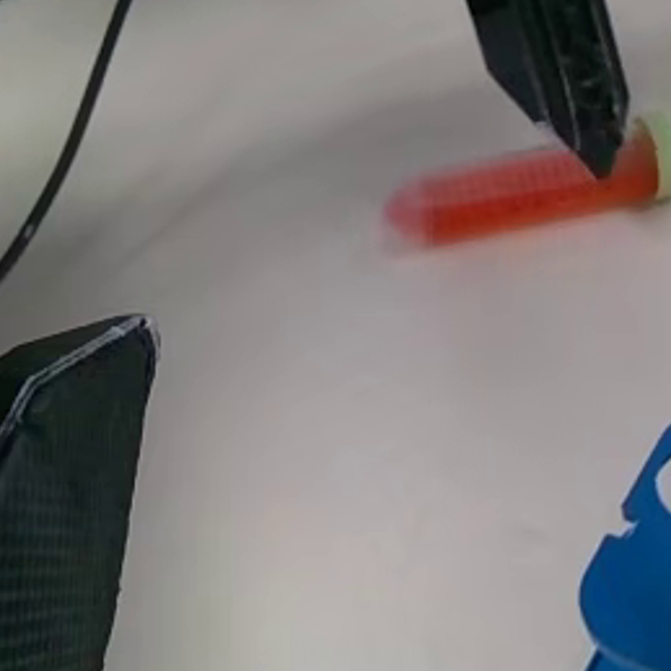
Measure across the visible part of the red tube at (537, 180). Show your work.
Actual span ≈ 2.6 cm
Endpoints: (530, 153), (549, 223)
Span in the image = √((549 − 530)² + (223 − 153)²) = 73 px
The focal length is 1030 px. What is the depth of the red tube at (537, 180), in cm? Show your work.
Distance from the camera = focal length × actual span ÷ span in the image = 1030 × 2.6 ÷ 73 = 36.7 cm
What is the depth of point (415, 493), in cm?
28.9
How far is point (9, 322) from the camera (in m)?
0.37
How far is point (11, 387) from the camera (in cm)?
7.4
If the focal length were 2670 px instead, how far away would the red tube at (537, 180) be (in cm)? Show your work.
Distance from the camera = focal length × actual span ÷ span in the image = 2670 × 2.6 ÷ 73 = 95.1 cm
